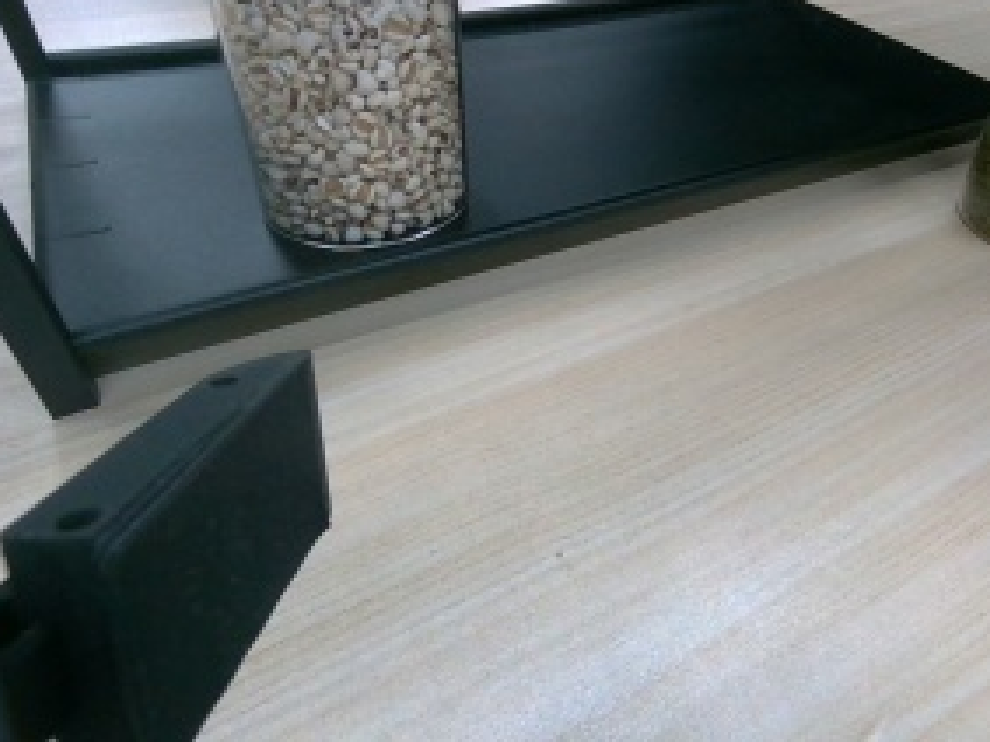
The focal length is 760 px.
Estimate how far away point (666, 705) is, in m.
0.144
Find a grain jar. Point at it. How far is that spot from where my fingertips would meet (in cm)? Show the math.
Where the fingertips would meet: at (673, 373), depth: about 11.4 cm
Grain jar: at (344, 75), depth: about 20.3 cm
Ahead = object depth - fingertip depth = 20.3 - 11.4 = 8.9 cm
Right of the fingertips: about -8.1 cm
Down from the fingertips: about -7.4 cm
Total distance = sqrt(ahead^2 + right^2 + down^2) = sqrt(8.9^2 + (-8.1)^2 + (-7.4)^2) = 14.1 cm
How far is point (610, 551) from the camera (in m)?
0.171
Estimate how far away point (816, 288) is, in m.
0.260
